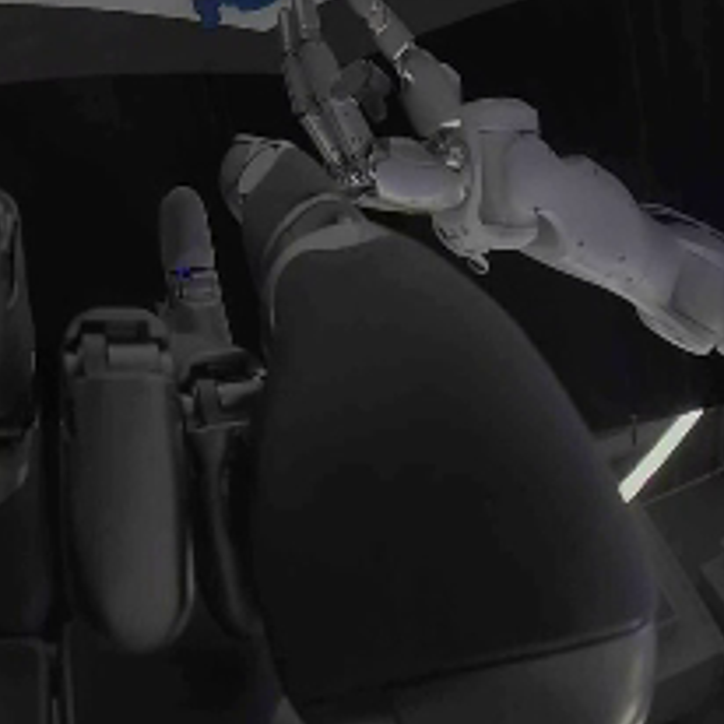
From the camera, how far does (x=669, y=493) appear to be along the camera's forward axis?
2.345 meters

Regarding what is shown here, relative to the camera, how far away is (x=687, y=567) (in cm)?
207.3

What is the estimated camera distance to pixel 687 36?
1.091m

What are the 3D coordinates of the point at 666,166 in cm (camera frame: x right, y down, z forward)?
(92.9, -43.7, 122.3)

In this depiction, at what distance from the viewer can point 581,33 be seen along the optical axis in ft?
3.687

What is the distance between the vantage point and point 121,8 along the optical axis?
259 mm

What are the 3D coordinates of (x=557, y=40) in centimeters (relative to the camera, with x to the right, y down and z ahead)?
(52.3, -64.6, 105.7)

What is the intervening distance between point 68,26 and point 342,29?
378mm

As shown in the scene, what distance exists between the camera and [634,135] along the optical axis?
1205 mm

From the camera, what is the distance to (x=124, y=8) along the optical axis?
26.4cm

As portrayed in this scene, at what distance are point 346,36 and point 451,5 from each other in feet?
0.540

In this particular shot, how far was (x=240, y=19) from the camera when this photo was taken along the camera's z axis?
0.387m

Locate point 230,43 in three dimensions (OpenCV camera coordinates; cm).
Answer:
(-14.2, -28.1, 45.8)

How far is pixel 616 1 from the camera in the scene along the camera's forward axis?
1.102 meters
